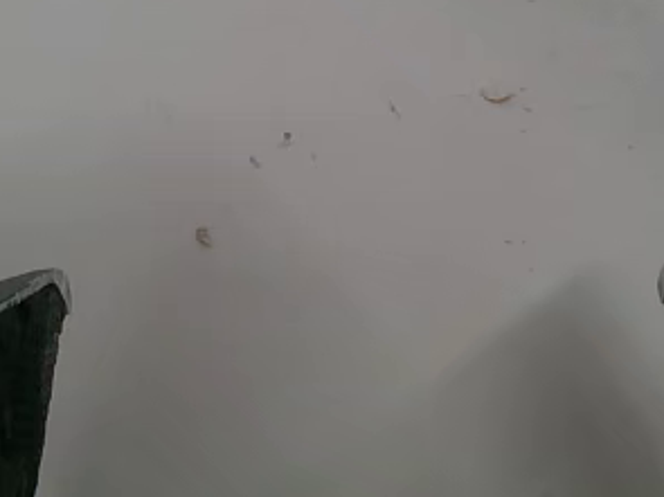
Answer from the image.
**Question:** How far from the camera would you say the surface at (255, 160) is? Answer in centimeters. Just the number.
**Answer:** 13.5

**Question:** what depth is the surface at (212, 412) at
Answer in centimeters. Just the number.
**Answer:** 10.9

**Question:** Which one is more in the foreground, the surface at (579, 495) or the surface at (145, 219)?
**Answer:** surface at (579, 495)

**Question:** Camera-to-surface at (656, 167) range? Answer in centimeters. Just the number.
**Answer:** 13.7

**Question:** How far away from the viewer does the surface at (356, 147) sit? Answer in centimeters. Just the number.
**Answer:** 13.7

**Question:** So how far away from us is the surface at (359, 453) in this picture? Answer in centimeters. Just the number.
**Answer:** 10.7

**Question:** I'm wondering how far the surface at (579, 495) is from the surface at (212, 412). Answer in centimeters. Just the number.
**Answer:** 4.4

